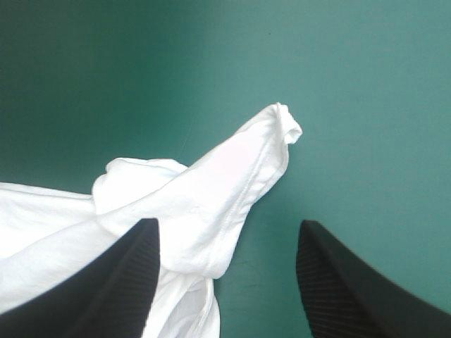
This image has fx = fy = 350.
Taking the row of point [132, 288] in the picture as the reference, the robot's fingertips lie above it.
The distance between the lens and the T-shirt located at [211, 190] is 306 millimeters.
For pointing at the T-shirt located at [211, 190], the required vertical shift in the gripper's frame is down.
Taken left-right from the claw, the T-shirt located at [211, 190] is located 13 millimeters to the left.
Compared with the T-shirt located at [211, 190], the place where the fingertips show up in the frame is lower.
